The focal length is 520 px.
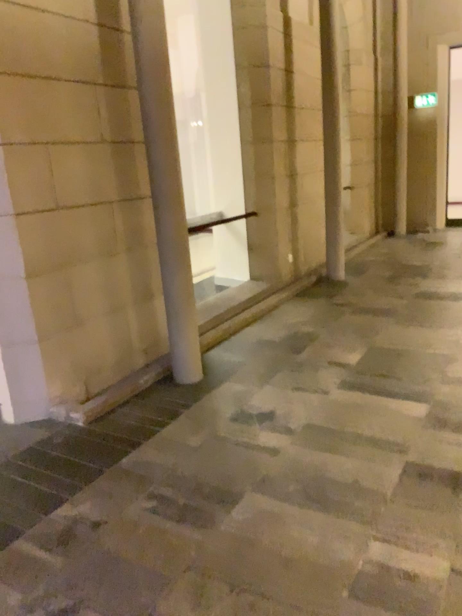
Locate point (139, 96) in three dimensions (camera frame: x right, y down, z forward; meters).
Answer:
(-0.67, -1.52, 3.82)

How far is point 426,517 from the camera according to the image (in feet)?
7.17

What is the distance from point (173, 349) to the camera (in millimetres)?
3652

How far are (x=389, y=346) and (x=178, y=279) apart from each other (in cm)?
183

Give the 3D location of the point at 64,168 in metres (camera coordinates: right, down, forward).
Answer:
(-1.06, -0.85, 3.32)

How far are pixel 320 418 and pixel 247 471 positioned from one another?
0.68m

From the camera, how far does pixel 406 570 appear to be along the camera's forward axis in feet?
6.30

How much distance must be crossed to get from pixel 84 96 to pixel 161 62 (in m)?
0.58

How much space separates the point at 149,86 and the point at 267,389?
216 centimetres

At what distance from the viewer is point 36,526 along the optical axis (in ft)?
7.51

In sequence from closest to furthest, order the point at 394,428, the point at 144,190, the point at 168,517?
1. the point at 168,517
2. the point at 394,428
3. the point at 144,190

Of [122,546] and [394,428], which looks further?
[394,428]

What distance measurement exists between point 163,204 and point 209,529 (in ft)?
6.71

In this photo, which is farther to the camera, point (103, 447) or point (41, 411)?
point (41, 411)

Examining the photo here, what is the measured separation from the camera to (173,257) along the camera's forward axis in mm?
3486

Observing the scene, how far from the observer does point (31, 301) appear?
3.16m

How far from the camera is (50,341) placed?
333 centimetres

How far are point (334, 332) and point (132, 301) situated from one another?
1815mm

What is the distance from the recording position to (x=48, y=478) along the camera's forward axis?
2.65m

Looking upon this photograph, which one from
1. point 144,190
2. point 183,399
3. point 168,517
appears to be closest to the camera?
point 168,517

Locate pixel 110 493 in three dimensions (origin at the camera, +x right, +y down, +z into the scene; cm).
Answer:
(-58, 93, 250)

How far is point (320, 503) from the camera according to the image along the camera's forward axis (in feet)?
7.65

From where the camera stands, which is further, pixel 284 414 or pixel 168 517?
pixel 284 414
